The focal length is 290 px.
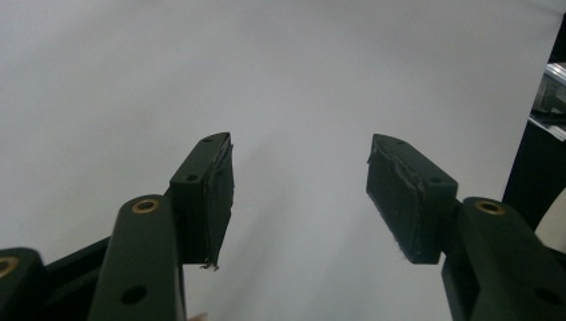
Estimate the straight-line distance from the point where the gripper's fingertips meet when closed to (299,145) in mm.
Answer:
83

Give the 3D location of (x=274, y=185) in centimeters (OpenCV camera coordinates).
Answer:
(-0.5, 1.5, 17.6)

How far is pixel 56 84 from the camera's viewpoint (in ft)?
0.569

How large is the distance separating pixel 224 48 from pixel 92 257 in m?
0.175

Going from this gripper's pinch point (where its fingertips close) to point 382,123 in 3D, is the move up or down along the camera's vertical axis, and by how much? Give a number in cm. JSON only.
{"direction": "up", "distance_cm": 2.2}

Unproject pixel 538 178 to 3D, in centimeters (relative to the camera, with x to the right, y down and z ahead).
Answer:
(28.3, 2.0, 31.8)

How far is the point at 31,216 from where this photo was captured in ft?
0.468

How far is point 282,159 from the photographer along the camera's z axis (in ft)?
0.602

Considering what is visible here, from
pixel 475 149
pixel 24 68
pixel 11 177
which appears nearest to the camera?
pixel 11 177

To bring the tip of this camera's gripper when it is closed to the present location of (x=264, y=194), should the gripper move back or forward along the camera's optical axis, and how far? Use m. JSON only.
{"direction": "forward", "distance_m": 0.064}

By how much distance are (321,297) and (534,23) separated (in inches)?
14.51

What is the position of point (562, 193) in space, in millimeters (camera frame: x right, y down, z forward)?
(294, 34, 303)

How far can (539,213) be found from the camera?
299 millimetres

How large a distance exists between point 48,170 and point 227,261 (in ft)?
0.350

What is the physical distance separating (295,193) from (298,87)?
0.080 meters

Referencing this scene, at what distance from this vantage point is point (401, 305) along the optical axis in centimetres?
16.1

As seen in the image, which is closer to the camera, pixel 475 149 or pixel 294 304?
pixel 294 304

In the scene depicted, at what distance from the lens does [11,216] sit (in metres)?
0.141

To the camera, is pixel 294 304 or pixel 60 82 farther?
pixel 60 82

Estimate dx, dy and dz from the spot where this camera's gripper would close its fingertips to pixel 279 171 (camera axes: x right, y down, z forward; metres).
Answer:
(-0.007, 0.011, 0.072)

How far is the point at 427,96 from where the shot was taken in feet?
0.764

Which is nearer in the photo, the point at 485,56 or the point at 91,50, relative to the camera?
the point at 91,50

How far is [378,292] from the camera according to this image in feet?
0.531

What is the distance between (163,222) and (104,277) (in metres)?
0.018

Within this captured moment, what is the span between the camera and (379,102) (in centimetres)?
22.0

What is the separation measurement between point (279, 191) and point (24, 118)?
0.150 meters

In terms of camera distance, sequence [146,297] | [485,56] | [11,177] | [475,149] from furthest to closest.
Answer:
[485,56], [475,149], [11,177], [146,297]
